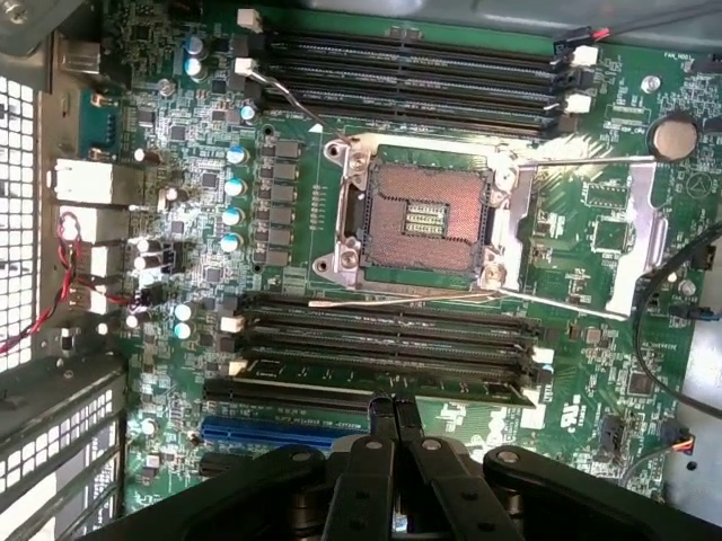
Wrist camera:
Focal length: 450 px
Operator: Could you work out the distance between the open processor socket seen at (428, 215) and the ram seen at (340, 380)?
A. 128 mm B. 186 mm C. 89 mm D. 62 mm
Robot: C.
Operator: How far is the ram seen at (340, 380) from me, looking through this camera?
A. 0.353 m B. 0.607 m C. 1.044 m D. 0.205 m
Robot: D.
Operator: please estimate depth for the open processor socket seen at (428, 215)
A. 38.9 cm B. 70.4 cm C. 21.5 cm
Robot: C.
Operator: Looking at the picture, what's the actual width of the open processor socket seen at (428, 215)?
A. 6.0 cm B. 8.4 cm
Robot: B.
